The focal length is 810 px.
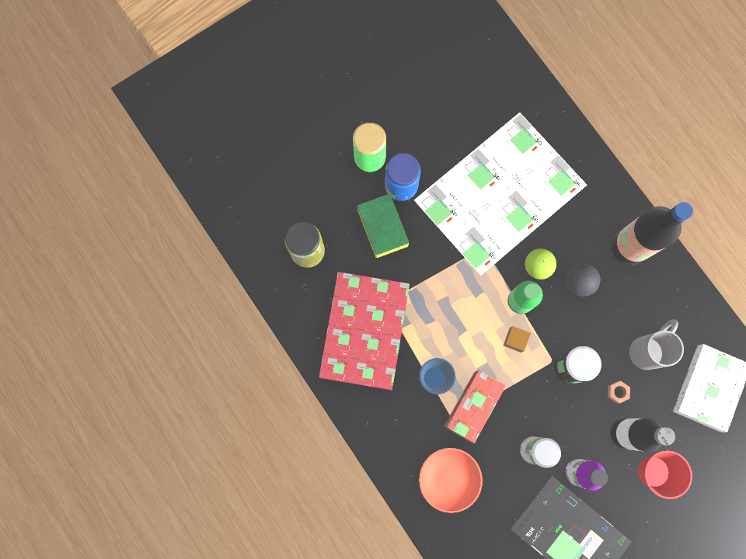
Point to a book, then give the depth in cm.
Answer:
(568, 527), 157.5 cm

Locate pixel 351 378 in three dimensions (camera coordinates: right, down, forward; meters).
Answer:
(-0.042, 0.195, 1.601)

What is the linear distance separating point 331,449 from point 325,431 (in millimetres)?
52

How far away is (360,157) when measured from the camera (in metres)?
1.633

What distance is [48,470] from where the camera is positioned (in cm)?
227.4

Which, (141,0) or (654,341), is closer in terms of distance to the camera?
(654,341)

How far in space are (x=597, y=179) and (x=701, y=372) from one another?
0.441 meters

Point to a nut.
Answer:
(625,390)

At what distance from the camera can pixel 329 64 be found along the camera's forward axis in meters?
1.750

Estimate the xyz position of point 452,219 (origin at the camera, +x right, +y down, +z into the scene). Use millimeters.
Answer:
(165, -125, 1690)

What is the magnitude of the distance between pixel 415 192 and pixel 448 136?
150 mm

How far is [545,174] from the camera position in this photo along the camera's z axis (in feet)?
5.597

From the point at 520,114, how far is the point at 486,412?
0.637 meters

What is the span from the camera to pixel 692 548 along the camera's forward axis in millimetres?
1580

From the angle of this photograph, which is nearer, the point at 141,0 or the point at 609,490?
the point at 609,490

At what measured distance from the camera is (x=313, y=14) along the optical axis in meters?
1.770

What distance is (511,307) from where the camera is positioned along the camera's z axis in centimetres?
164.4

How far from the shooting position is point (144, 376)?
7.604 ft

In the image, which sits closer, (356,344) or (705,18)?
(356,344)
